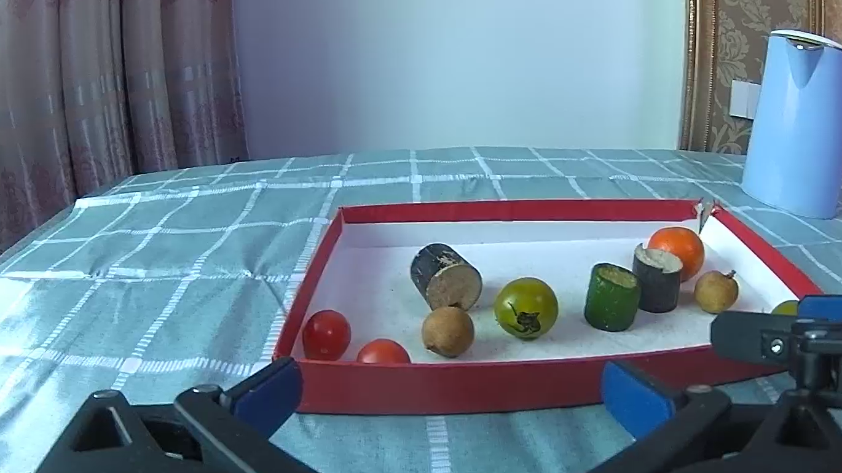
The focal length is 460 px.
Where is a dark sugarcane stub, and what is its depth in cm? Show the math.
Location: (443, 275)
Endpoints: (416, 255), (472, 305)
Span in pixels = √((472 - 416)² + (305 - 255)²) = 75 px
Real span ≈ 4.5 cm
Distance from the camera = focal length × real span / span in pixels = 460 × 4.5 / 75 = 27.6 cm
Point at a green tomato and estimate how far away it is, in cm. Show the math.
Location: (525, 306)
Endpoints: (504, 286), (549, 330)
Span in pixels = √((549 - 504)² + (330 - 286)²) = 63 px
Real span ≈ 3.4 cm
Distance from the camera = focal length × real span / span in pixels = 460 × 3.4 / 63 = 24.8 cm
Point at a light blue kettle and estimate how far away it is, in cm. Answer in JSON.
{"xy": [795, 156], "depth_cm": 43.6}
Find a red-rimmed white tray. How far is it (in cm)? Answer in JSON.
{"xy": [358, 275], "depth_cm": 31.2}
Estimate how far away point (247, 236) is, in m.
0.38
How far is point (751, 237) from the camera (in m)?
0.30
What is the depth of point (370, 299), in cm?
28.6
